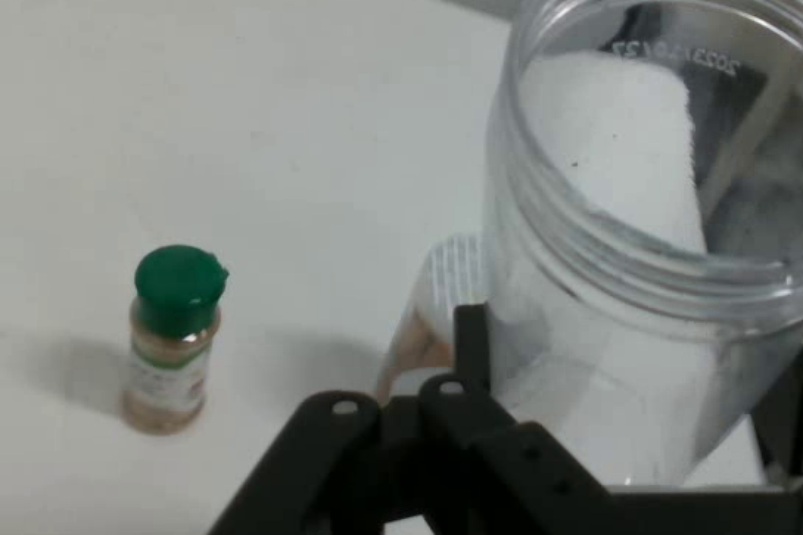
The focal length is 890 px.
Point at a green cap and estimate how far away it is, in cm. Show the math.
Location: (179, 279)
Edge pixels: (161, 335), (191, 247)
Apparent span = √((191 − 161)² + (335 − 247)²) = 93 px
Actual span ≈ 4.0 cm
Distance = focal length × actual span / apparent span = 890 × 4.0 / 93 = 38.3 cm
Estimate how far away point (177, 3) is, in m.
0.681
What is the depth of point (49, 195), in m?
0.521
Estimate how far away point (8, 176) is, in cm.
52.1
